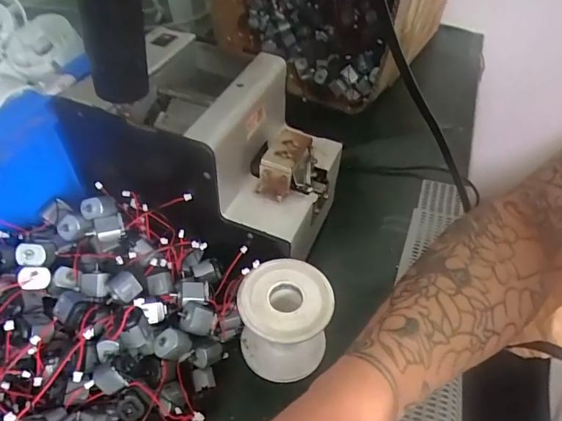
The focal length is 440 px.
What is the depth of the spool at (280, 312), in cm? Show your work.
Edge pixels: (285, 258), (285, 383)
Actual size: about 8.9 cm
Size in pixels = 383 - 258 = 125 px
Depth = focal length * actual size / size in pixels = 440 * 8.9 / 125 = 31.3 cm
